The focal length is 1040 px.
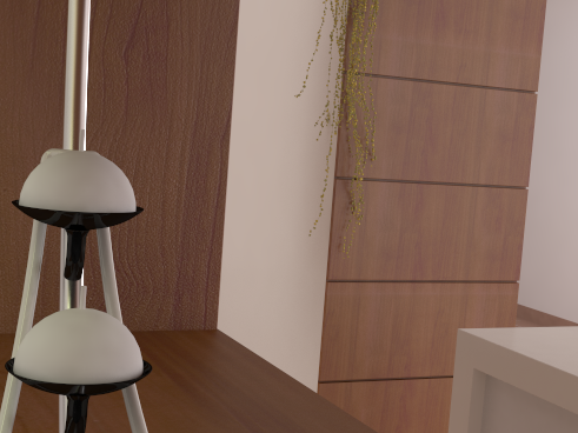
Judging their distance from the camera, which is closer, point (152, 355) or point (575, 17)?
point (152, 355)

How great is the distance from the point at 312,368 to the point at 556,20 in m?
4.64

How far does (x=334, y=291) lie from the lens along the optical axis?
404 centimetres

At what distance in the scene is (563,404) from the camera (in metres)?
2.76

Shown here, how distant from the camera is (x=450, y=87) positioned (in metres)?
4.13

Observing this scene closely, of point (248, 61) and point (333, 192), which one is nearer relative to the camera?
point (333, 192)

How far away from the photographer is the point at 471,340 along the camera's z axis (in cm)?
318

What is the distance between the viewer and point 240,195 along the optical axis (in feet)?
16.2

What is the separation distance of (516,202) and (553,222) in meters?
3.57

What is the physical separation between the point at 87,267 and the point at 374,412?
11.8 ft

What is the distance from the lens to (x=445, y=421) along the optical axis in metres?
4.31

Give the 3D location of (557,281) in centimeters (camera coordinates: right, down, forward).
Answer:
(200, 49, 768)

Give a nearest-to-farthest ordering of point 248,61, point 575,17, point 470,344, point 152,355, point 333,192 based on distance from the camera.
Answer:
point 152,355, point 470,344, point 333,192, point 248,61, point 575,17

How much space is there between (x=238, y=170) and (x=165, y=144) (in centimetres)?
428

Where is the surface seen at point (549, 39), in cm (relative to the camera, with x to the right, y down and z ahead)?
(198, -135, 786)

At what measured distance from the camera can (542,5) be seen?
14.0 feet

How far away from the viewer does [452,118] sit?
4.15m

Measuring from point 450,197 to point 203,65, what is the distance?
3.57 metres

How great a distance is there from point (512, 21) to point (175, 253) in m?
3.74

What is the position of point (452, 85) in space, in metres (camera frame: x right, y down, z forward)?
(0.65, -0.52, 4.14)

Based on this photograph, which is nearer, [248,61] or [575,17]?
[248,61]

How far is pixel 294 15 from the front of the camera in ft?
14.4

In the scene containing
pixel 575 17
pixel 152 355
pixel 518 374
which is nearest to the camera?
pixel 152 355
